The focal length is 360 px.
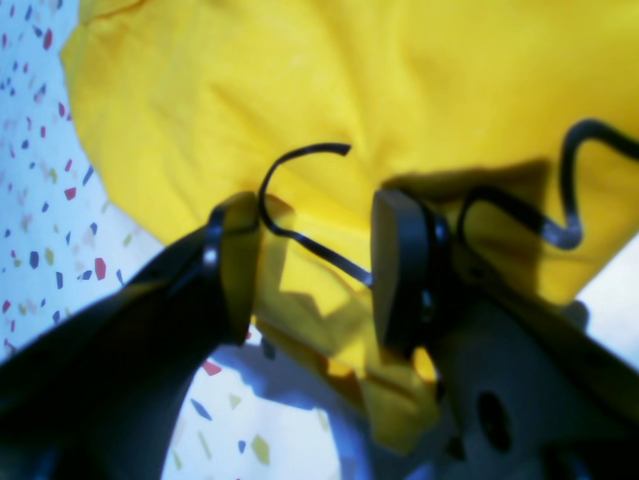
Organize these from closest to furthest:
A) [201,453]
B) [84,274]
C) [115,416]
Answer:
1. [115,416]
2. [201,453]
3. [84,274]

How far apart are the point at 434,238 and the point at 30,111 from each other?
31.1cm

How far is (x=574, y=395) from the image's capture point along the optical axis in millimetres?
51

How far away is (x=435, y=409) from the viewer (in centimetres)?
10.4

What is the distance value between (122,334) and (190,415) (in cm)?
13.4

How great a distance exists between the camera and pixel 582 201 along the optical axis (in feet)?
0.304

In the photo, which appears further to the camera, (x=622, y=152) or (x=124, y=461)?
(x=622, y=152)

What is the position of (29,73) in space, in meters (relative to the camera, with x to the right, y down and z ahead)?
(-0.212, -0.122, 0.266)

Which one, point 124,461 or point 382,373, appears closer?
point 124,461

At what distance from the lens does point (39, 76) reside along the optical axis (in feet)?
0.844

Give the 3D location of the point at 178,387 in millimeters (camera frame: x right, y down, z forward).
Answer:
(-32, 33, 82)

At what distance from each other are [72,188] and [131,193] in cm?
9.5

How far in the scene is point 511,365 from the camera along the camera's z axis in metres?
0.065

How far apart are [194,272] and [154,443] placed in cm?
3.6

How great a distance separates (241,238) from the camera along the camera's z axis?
10.1cm

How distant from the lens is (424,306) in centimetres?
8.5

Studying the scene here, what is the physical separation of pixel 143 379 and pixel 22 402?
0.079ft

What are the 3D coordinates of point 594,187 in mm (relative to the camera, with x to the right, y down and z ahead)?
(70, -14, 91)

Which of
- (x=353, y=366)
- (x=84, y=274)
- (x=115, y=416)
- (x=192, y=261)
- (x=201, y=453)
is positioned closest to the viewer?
(x=115, y=416)

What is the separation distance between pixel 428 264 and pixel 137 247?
17.0 centimetres

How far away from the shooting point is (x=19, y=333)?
27.4 cm

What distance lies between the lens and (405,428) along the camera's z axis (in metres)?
0.106

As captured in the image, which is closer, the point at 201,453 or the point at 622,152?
the point at 622,152
